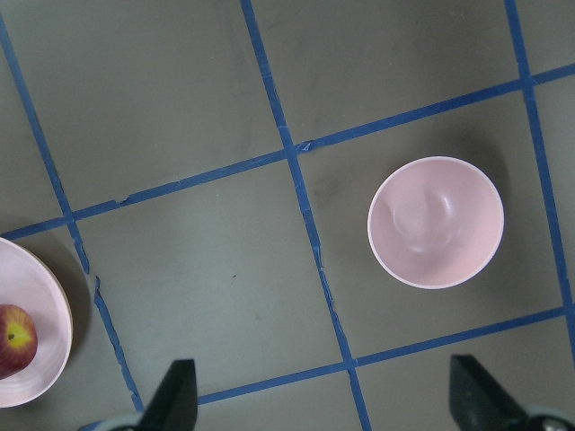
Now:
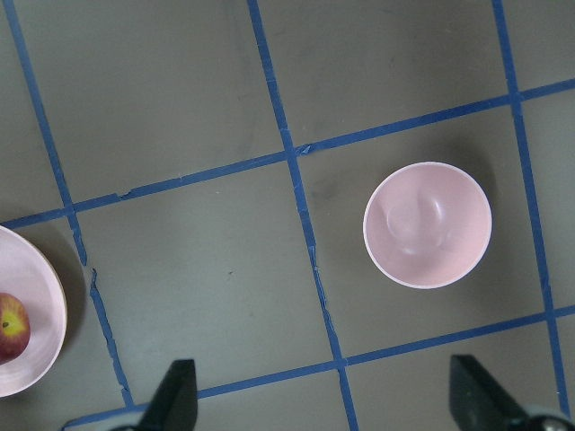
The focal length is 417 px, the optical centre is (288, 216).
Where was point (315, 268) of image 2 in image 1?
[321, 269]
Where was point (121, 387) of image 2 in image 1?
[131, 393]
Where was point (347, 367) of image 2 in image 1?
[357, 368]
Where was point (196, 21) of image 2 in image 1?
[186, 17]
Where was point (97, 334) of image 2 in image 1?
[104, 341]
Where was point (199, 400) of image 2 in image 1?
[207, 402]
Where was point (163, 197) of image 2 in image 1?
[162, 202]
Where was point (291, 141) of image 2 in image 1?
[290, 139]
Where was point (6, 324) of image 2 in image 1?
[12, 336]
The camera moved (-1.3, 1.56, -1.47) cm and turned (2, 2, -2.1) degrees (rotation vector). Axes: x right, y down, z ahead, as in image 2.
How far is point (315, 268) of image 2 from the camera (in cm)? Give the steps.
In image 1: (321, 269)
Lens distortion: small
With the camera's turn undone = (321, 269) rotated by (-2, -2, 2.1) degrees = (304, 285)
Disparity in y = 285 - 268 = 17 px
Pixels from centre = 285 - 216 = 69 px
Depth = (focal length × move down - pixels from centre × move ahead) / disparity = (417 × 1.56 - 69 × (-1.47)) / 17 = (650.52 - (-101.43)) / 17 = 751.95 / 17 = 44.2 cm
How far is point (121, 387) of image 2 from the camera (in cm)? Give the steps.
In image 1: (131, 393)
Lens distortion: small
With the camera's turn undone = (131, 393) rotated by (-2, -2, 2.1) degrees = (105, 407)
Disparity in y = 407 - 387 = 20 px
Pixels from centre = 407 - 216 = 191 px
Depth = (focal length × move down - pixels from centre × move ahead) / disparity = (417 × 1.56 - 191 × (-1.47)) / 20 = (650.52 - (-280.77)) / 20 = 931.29 / 20 = 46.6 cm
